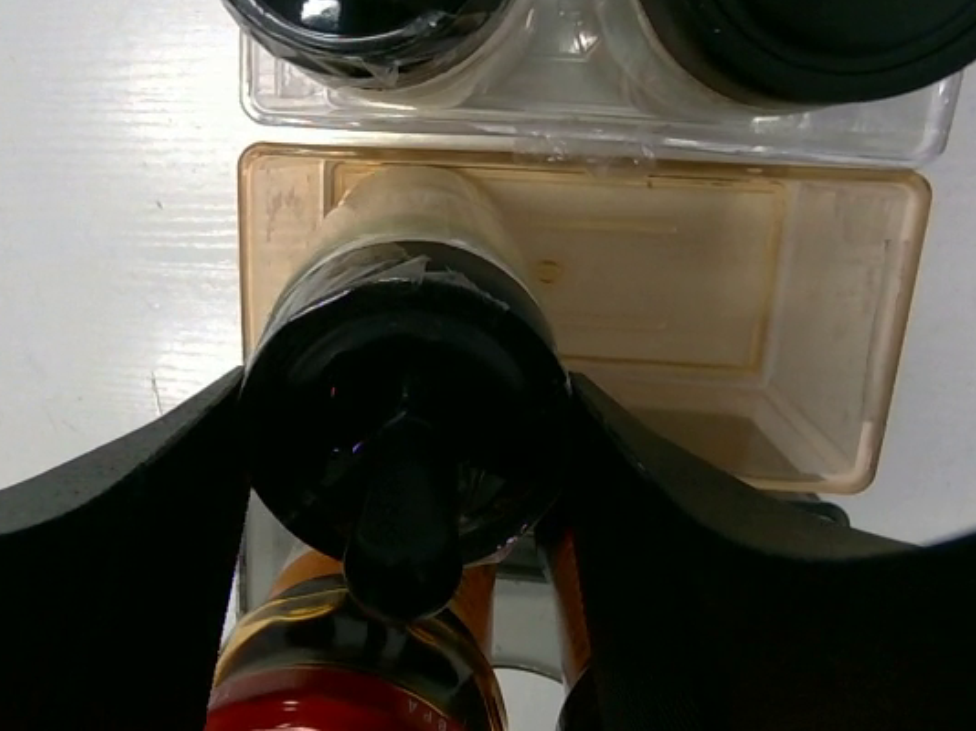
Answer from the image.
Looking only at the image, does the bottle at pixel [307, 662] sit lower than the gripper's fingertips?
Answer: Yes.
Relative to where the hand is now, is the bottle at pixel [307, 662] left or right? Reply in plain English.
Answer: From what I can see, left.
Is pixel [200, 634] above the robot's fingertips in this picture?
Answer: No.
